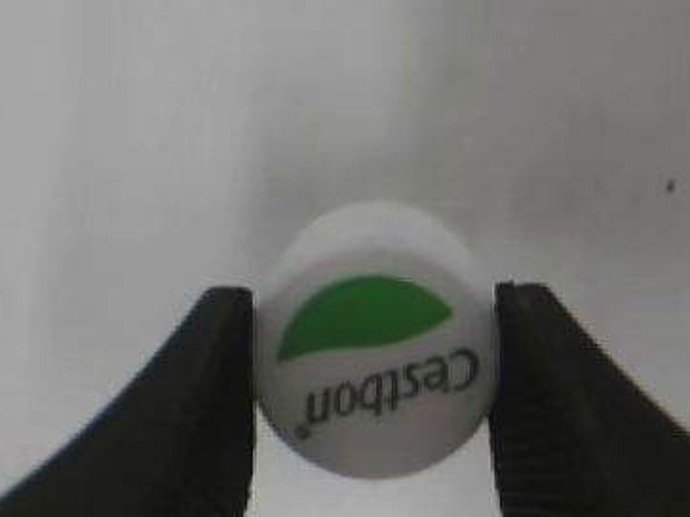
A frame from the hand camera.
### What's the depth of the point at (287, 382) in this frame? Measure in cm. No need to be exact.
I'd estimate 12 centimetres.

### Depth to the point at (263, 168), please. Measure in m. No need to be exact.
Estimated at 0.15 metres.

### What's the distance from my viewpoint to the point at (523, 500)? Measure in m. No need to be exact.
0.11 metres or so.

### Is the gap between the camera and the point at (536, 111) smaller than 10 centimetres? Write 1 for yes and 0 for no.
0

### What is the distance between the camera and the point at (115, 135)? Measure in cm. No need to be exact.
Approximately 15 centimetres.

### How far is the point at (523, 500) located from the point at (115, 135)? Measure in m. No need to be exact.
My estimate is 0.08 metres.

